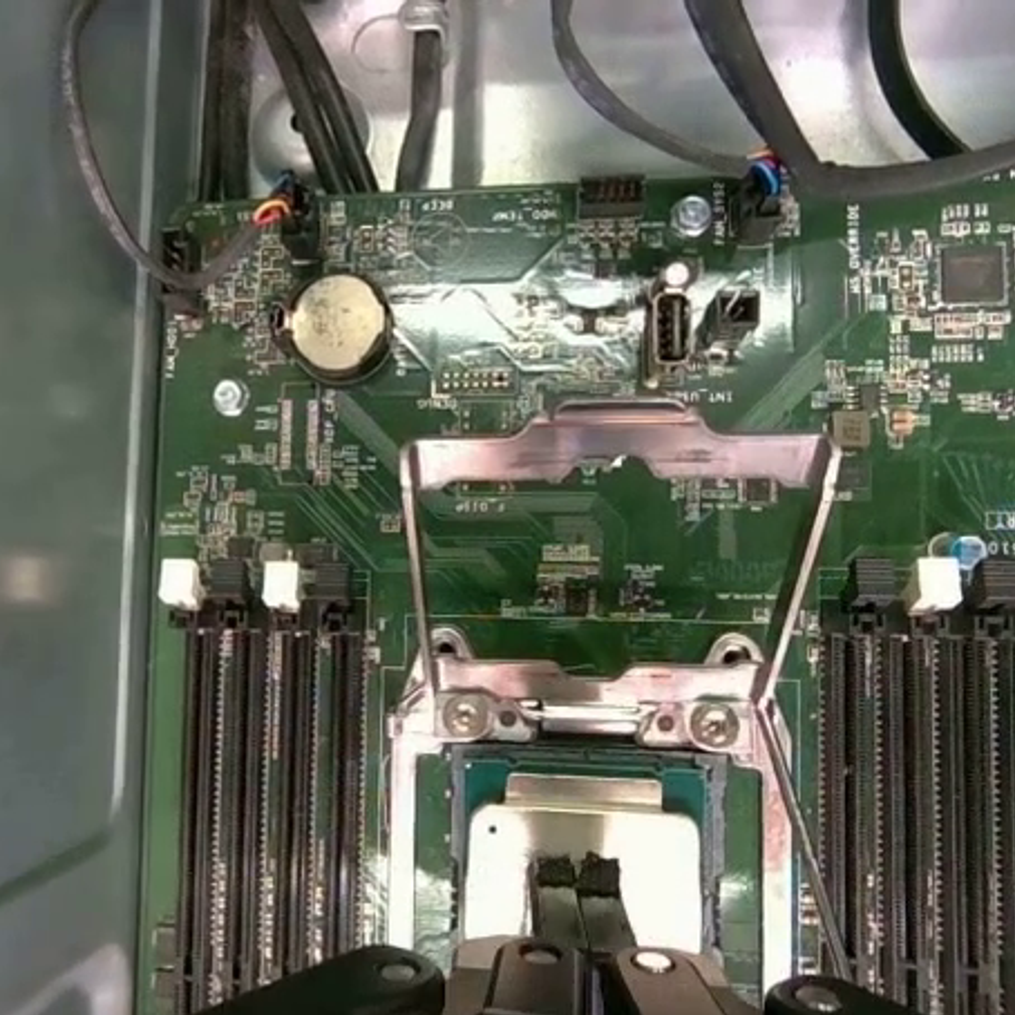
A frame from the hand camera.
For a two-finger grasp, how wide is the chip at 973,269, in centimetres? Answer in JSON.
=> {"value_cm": 1.1}
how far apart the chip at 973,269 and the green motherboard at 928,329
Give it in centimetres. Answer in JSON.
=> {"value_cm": 1.4}
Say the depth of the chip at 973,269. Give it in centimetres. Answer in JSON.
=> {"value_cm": 16.5}
